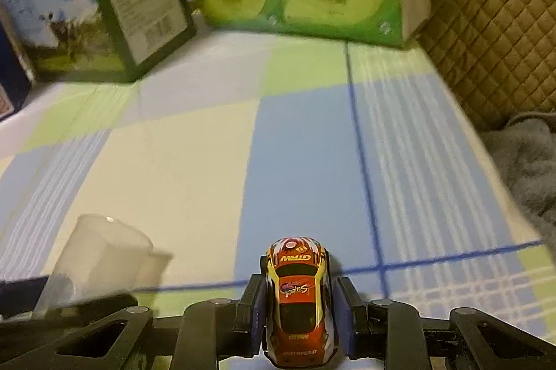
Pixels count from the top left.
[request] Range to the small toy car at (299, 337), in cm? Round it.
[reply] ~12cm.
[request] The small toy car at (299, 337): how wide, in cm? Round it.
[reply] ~2cm.
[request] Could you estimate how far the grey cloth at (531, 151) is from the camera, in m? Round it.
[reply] ~0.50m.
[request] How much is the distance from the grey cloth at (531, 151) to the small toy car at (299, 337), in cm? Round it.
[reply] ~54cm.
